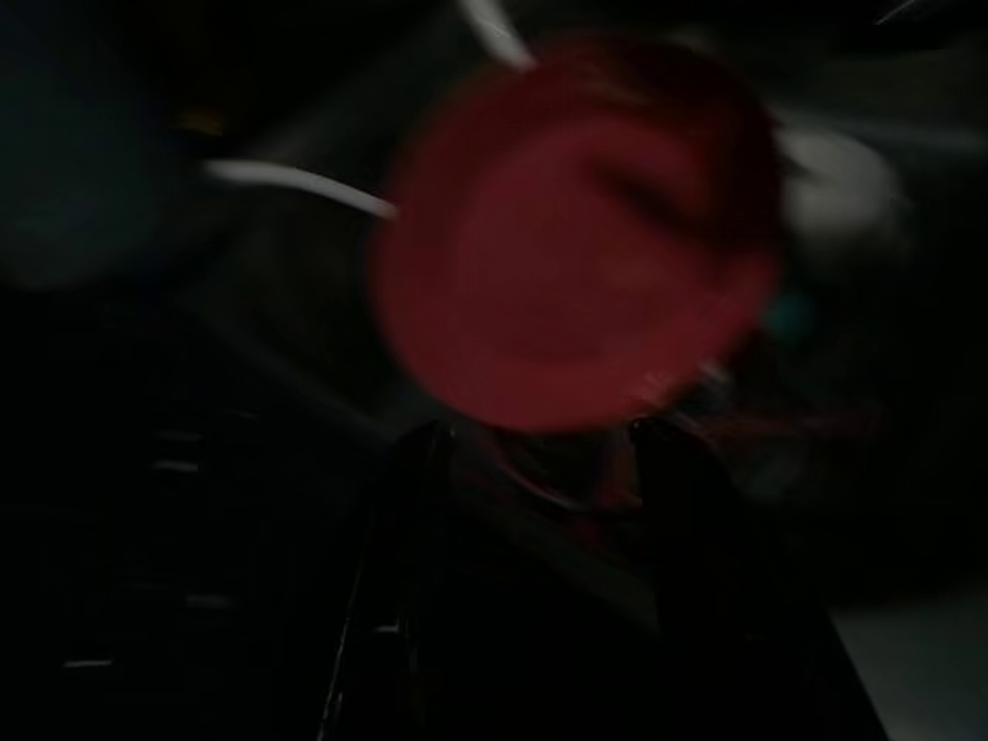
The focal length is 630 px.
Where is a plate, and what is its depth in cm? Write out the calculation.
Location: (571, 232)
Edges: (375, 239), (780, 229)
Span in pixels = sqrt((780 - 375)^2 + (239 - 229)^2) = 405 px
Real span: about 19.9 cm
Distance from the camera = focal length * real span / span in pixels = 630 * 19.9 / 405 = 31.0 cm
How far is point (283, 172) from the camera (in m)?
0.323
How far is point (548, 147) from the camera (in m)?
0.287
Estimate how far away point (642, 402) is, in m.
0.358
